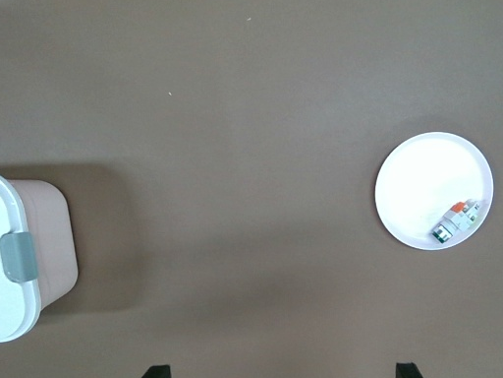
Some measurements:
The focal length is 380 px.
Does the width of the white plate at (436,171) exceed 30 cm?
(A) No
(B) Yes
A
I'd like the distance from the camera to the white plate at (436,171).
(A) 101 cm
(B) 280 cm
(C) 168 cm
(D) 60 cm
D
